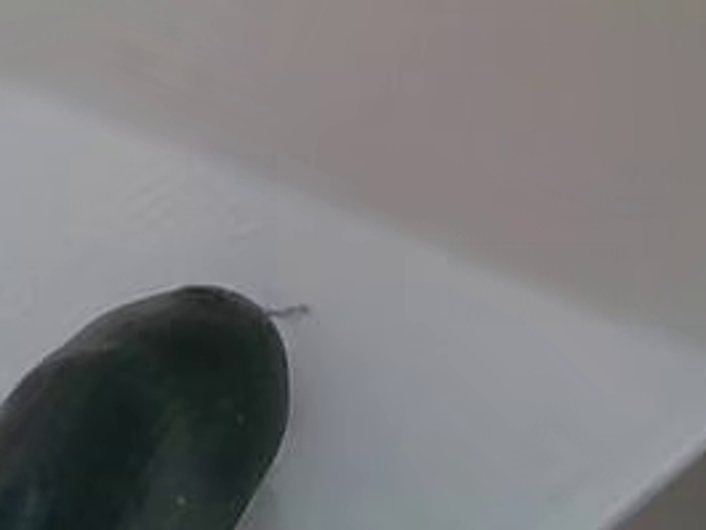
### Estimate how far from the lens the point at (467, 249) is. Report lengths in inches. Answer in a sentence.
The z-distance from the camera to the point at (467, 249) is 4.5 inches.

### Say which is nearer to the lens: the point at (555, 230) or the point at (118, 70). Answer in a sentence.
Comparing the point at (555, 230) with the point at (118, 70), the nearer to the camera is the point at (555, 230).

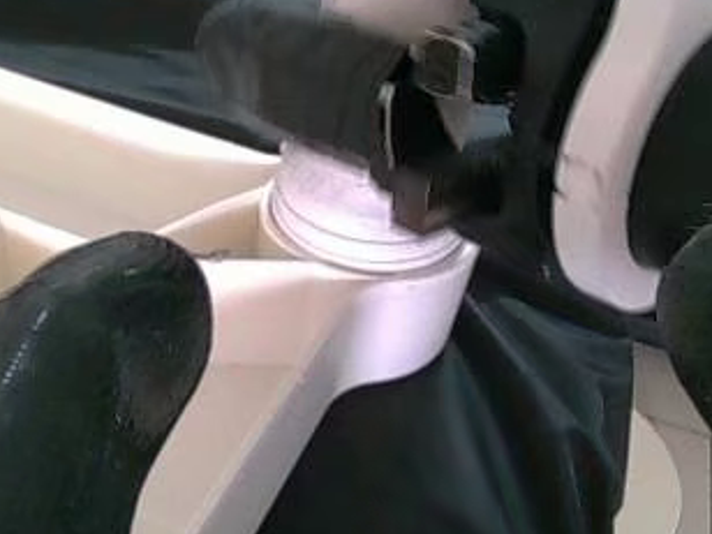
### Estimate how far from the lens the point at (673, 5) is. Report lengths in inches. Answer in a sentence.
The z-distance from the camera to the point at (673, 5) is 5.3 inches.

### Say which is nearer to the lens: the point at (680, 142) or the point at (162, 315). Answer in a sentence.
Comparing the point at (680, 142) with the point at (162, 315), the nearer to the camera is the point at (162, 315).

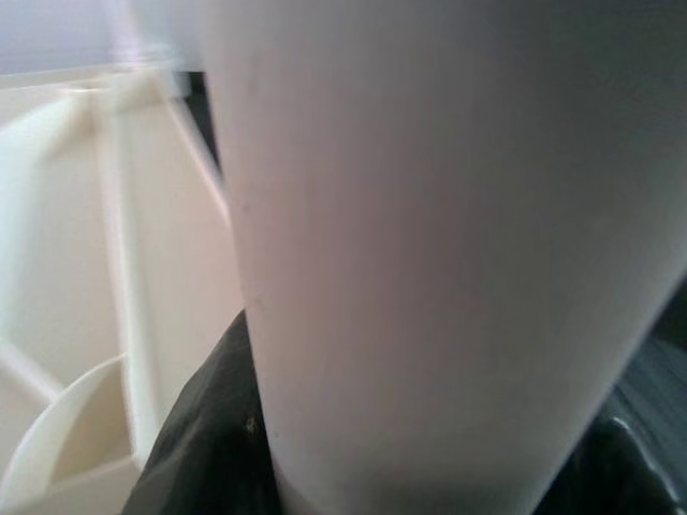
### Estimate how far from the lens the leg at (430, 269) is. Report lengths in inches. Answer in a sentence.
The z-distance from the camera to the leg at (430, 269) is 1.9 inches.

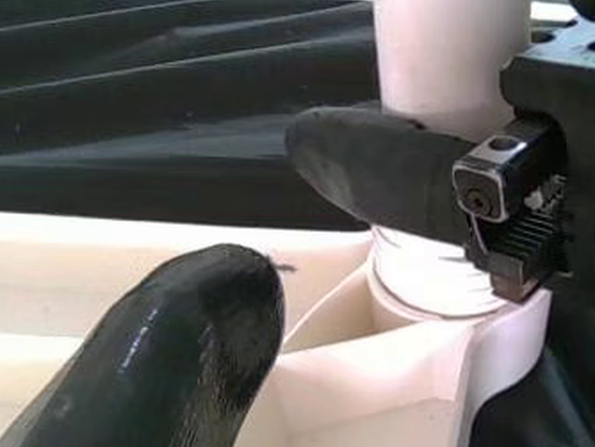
### Estimate how far from the lens the point at (391, 339) is. Report lengths in inches. Answer in a sentence.
The z-distance from the camera to the point at (391, 339) is 6.3 inches.

